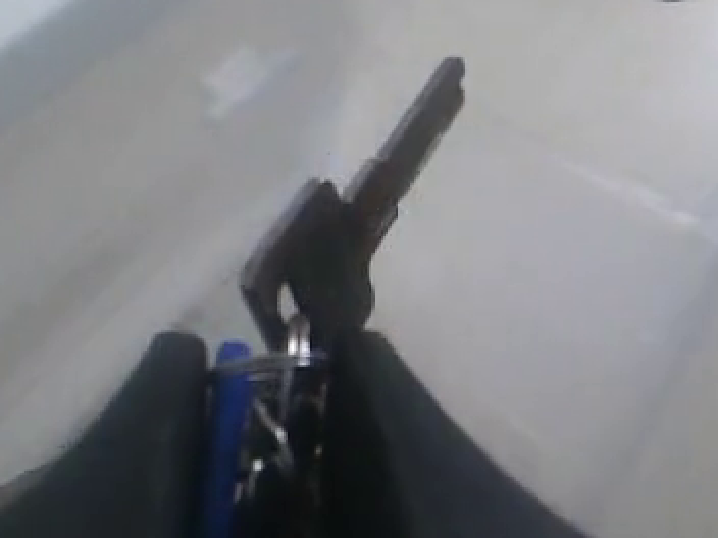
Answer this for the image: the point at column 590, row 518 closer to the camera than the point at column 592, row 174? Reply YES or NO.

YES

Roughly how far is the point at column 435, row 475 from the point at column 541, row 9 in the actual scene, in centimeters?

48.1 cm

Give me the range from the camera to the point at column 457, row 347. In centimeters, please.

40.5 cm

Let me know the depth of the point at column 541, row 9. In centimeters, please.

53.3 cm

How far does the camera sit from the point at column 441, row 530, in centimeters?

7.9 cm

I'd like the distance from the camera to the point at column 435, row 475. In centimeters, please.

8.7 cm

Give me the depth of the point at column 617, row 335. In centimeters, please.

41.0 cm

